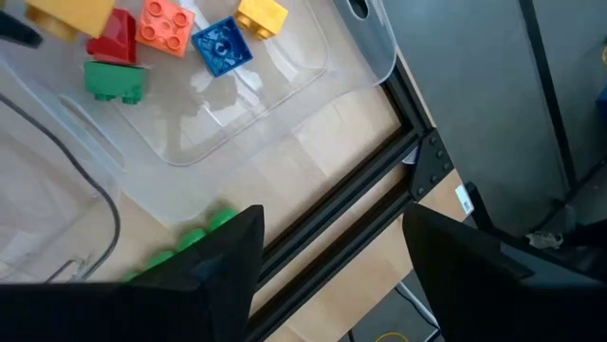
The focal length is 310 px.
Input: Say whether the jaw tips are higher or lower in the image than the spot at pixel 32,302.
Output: Higher
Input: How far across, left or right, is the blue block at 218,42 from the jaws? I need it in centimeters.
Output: Left: 7.5 cm
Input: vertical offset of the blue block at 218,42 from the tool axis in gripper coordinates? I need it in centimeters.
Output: Up: 6.6 cm
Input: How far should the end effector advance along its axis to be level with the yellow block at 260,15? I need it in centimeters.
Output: 14.3 cm
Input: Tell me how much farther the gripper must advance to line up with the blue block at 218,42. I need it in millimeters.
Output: 149 mm
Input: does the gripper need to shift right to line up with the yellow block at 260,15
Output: No
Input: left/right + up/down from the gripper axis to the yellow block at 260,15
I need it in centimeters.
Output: Left: 4.2 cm, then up: 8.3 cm
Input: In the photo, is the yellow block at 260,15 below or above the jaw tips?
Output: Above
